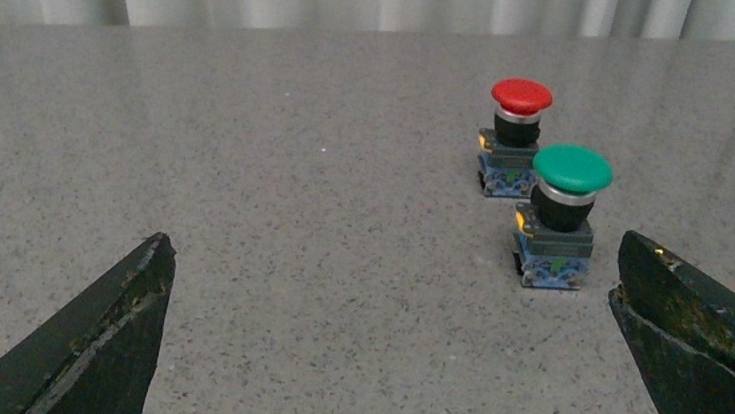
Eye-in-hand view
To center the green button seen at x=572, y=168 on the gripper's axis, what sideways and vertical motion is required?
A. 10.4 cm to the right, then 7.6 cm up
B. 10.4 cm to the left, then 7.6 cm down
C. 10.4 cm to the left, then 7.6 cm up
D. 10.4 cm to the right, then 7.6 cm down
D.

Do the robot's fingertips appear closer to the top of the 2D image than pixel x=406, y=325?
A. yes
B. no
A.

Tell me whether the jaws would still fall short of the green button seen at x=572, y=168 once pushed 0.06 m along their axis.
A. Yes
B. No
A.

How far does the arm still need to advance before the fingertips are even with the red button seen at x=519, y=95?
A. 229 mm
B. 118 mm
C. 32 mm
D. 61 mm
A.

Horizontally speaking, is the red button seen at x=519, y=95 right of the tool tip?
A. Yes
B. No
A.

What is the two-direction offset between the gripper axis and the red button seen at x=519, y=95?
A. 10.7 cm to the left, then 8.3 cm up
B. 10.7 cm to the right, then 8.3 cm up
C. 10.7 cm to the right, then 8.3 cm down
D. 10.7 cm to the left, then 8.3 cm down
C.

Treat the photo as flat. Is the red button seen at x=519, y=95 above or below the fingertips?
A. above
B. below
A.

